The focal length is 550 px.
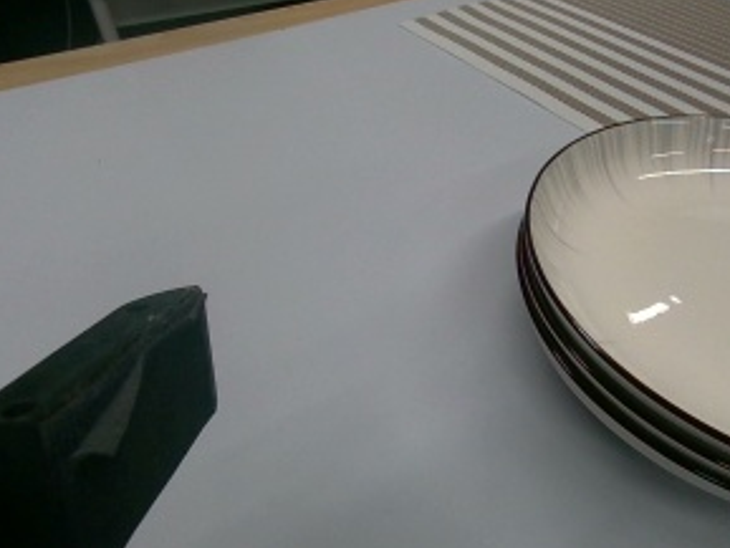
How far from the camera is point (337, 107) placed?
346 mm

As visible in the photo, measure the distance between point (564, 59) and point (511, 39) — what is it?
4.9 cm

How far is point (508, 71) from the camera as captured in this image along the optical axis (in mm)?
375

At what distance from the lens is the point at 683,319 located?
202 millimetres

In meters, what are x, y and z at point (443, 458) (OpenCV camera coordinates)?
(0.026, 0.061, 0.178)

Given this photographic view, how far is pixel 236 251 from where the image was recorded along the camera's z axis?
253mm

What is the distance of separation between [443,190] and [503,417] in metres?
0.133

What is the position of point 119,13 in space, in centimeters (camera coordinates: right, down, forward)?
(-62.3, -66.8, 148.4)

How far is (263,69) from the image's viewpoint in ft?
1.265

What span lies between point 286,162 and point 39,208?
119 mm

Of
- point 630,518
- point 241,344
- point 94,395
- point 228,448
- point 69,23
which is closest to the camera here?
point 94,395

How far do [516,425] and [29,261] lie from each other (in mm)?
215

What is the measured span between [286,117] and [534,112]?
0.500 ft

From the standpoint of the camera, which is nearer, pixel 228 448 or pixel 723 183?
pixel 228 448

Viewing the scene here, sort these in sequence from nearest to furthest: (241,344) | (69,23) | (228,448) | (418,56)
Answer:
(228,448), (241,344), (418,56), (69,23)

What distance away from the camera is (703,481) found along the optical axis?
139 millimetres

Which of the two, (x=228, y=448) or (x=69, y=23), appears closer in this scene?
(x=228, y=448)

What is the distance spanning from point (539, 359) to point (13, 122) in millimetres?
323

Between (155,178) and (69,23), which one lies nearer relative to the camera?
(155,178)

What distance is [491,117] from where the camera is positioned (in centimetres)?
33.3

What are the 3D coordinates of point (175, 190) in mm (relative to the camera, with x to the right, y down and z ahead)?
(-94, -42, 288)

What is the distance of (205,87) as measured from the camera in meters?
0.368

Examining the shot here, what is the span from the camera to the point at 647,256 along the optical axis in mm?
225
